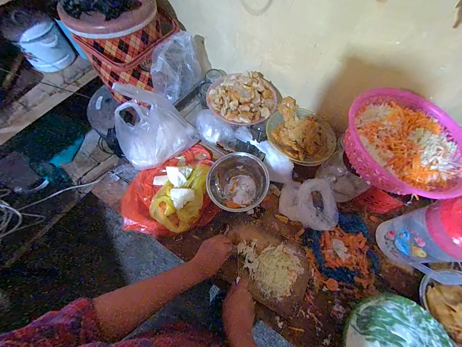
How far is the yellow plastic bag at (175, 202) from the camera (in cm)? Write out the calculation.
Edges: (179, 166), (179, 233)
Physical size ≈ 19.9 cm
Apparent size = 233 - 166 = 67 px
Focal length ≈ 210 px
Depth = focal length × physical size / apparent size = 210 × 19.9 / 67 = 62.4 cm
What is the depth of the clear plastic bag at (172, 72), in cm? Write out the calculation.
Edges: (175, 33), (175, 105)
Physical size ≈ 25.3 cm
Apparent size = 105 - 33 = 72 px
Depth = focal length × physical size / apparent size = 210 × 25.3 / 72 = 73.8 cm
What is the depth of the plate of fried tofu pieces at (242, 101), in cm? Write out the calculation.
Edges: (206, 99), (278, 99)
Physical size ≈ 22.1 cm
Apparent size = 278 - 206 = 72 px
Depth = focal length × physical size / apparent size = 210 × 22.1 / 72 = 64.5 cm
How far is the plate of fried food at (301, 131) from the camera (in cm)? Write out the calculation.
Edges: (272, 115), (330, 156)
Physical size ≈ 22.2 cm
Apparent size = √((330 - 272)² + (156 - 115)²) = 71 px
Depth = focal length × physical size / apparent size = 210 × 22.2 / 71 = 65.7 cm
